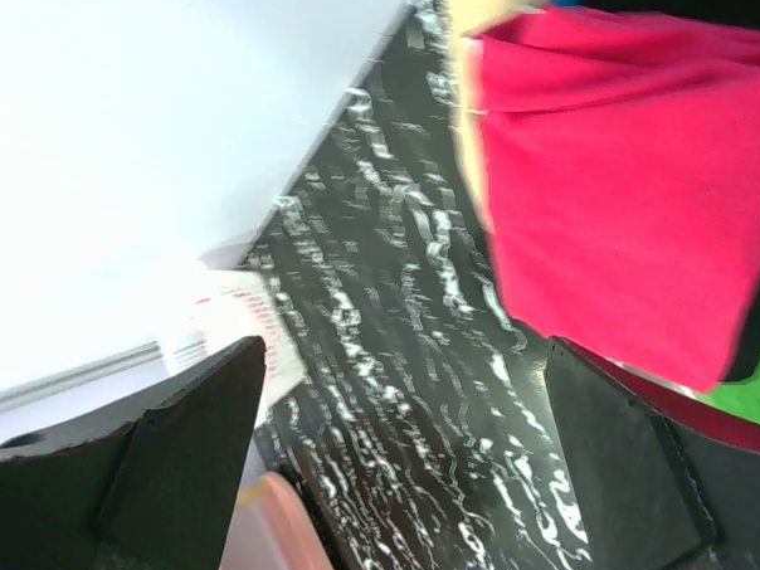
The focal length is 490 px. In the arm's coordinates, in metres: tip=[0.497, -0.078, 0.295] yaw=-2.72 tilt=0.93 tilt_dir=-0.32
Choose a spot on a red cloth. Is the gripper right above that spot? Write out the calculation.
Red cloth: at (644, 134)
Going straight down, the gripper lands at: (629, 248)
Offset right in the picture ≈ 0.005 m
Offset up in the picture ≈ 0.060 m
Picture right, in the arm's axes = (cos(yaw), sin(yaw)) = (cos(-2.72), sin(-2.72)) = (-0.912, -0.409)
Picture up, in the arm's axes = (-sin(yaw), cos(yaw)) = (0.409, -0.912)
Move = offset right * picture right + offset up * picture up = 0.005 * (-0.912, -0.409) + 0.060 * (0.409, -0.912) = (0.020, -0.057) m
Target = tip + move = (0.497, -0.078) + (0.020, -0.057) = (0.517, -0.135) m
Length of the move = sqrt(0.020^2 + (-0.057)^2) = 0.060 m
Lined up (within 0.02 m)? 0.060 >= 0.02, so no
